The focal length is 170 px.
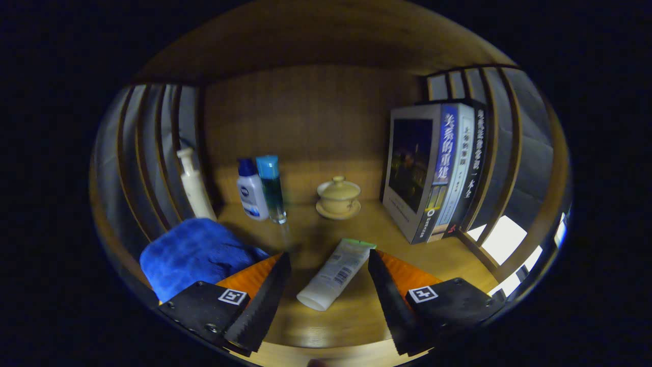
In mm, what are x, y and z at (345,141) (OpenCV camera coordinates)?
(33, -124, 360)

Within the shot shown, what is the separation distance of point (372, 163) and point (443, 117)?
0.233 metres

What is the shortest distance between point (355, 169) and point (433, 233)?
244 mm

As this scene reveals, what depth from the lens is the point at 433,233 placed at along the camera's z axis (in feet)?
0.882

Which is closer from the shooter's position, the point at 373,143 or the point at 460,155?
the point at 460,155

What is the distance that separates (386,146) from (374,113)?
0.093m

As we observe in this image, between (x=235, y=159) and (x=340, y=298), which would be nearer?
(x=340, y=298)

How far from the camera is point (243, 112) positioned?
1.005ft

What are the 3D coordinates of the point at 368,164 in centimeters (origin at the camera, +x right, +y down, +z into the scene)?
(9.1, -7.0, 39.3)

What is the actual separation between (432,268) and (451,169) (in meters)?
0.190

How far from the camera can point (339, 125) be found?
1.109ft

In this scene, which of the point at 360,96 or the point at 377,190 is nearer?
the point at 360,96

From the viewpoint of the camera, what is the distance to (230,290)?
0.063 m

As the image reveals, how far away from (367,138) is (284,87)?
23.0 cm

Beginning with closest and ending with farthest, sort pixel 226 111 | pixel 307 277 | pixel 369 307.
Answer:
pixel 369 307 < pixel 307 277 < pixel 226 111

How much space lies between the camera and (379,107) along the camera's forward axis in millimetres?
317

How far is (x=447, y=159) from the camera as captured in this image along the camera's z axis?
7.73 inches

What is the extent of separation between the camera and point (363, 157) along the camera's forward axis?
1.254 ft

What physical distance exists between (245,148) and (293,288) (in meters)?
0.352

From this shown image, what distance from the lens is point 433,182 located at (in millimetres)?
218

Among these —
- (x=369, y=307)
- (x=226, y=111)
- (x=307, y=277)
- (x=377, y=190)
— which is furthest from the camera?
(x=377, y=190)

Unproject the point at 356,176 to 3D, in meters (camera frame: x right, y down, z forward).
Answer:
(0.066, -0.040, 0.409)

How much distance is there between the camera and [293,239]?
0.309 metres
